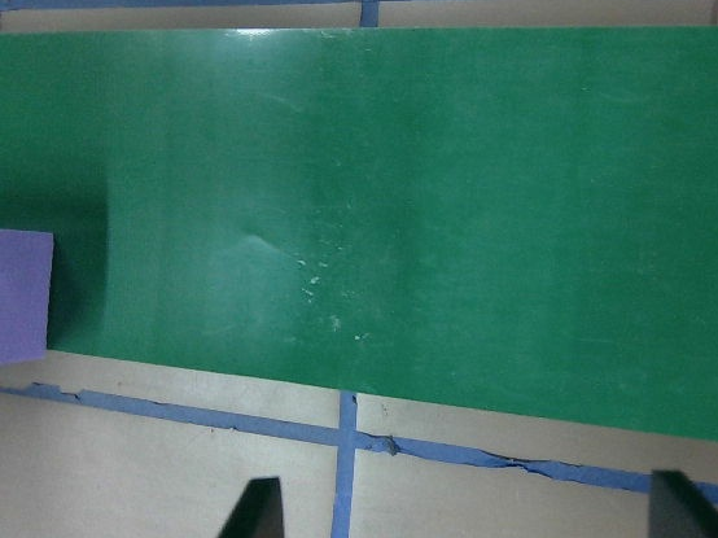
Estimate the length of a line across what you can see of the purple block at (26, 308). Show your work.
Real size ≈ 6.0 cm
Edges: (26, 231), (26, 359)
Size in the image = 359 − 231 = 128 px
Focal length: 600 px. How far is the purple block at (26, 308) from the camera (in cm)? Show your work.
Distance = focal length × real size ÷ size in the image = 600 × 6.0 ÷ 128 = 28.1 cm
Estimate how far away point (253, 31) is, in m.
0.252
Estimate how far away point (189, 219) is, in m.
0.266
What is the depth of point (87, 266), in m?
0.280
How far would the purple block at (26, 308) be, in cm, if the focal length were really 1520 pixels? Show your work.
Distance = focal length × real size ÷ size in the image = 1520 × 6.0 ÷ 128 = 71.2 cm
